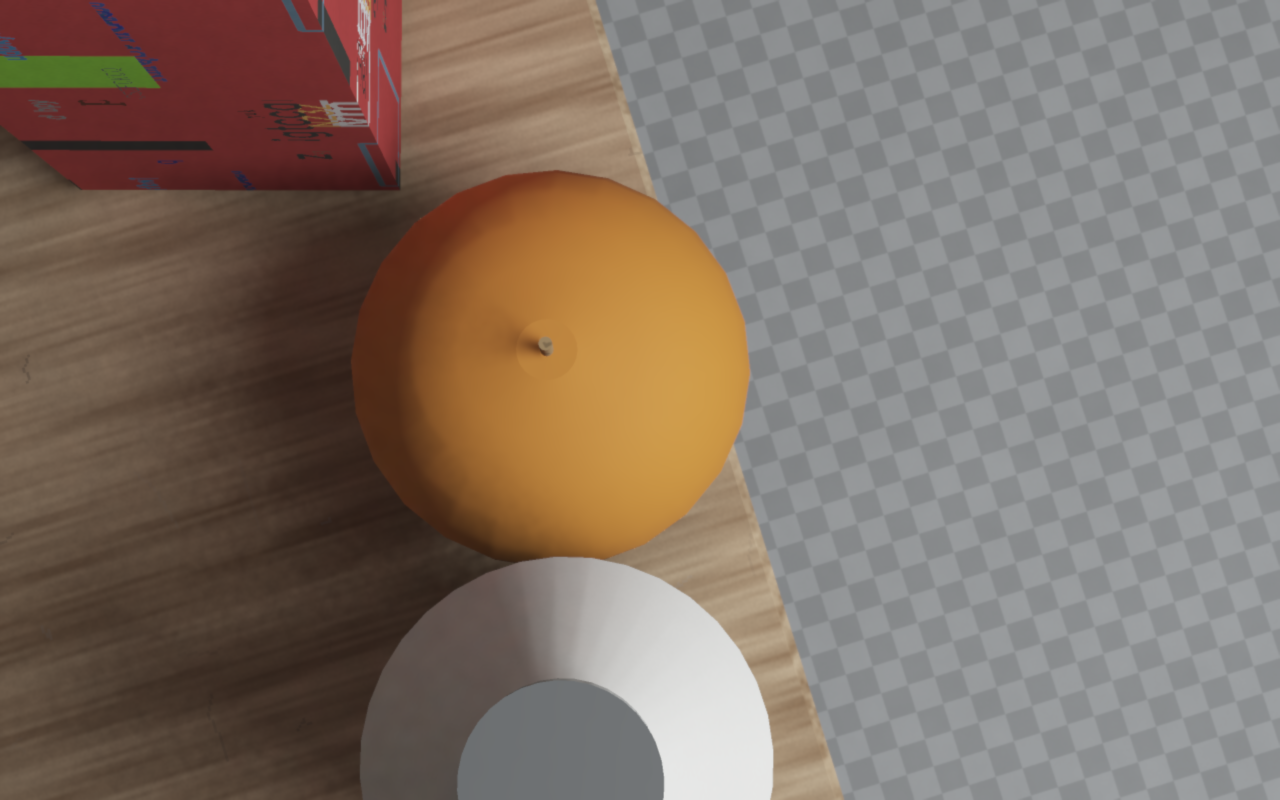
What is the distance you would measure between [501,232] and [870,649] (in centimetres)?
89.1

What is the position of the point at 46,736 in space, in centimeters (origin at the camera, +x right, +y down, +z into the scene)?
(-12.6, 7.1, 52.0)

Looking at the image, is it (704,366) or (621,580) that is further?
(704,366)

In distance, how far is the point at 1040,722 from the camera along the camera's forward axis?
1323mm

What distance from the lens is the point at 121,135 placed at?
0.469m

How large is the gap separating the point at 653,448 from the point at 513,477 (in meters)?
0.027

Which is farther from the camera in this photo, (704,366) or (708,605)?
(708,605)

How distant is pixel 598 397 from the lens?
0.456 metres

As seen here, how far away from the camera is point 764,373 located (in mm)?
1338

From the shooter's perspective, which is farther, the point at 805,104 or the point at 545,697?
the point at 805,104

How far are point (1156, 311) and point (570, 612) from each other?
39.32 inches

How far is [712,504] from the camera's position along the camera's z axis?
1.725 ft

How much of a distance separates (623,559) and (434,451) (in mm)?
75

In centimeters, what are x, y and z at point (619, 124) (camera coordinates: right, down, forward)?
(-0.4, -6.0, 53.3)

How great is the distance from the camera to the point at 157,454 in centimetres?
52.5

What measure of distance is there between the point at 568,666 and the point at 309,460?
16.1 centimetres

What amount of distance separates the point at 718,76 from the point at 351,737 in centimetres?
87.5

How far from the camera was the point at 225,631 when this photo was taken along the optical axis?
52.2 centimetres

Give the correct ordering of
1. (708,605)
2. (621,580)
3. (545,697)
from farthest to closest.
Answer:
(708,605), (621,580), (545,697)

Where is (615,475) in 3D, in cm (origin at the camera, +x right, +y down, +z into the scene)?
(-0.5, 1.4, 46.1)

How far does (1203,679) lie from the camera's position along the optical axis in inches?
52.22

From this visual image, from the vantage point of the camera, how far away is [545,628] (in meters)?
0.389

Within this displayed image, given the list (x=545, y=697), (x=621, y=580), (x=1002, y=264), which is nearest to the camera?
(x=545, y=697)
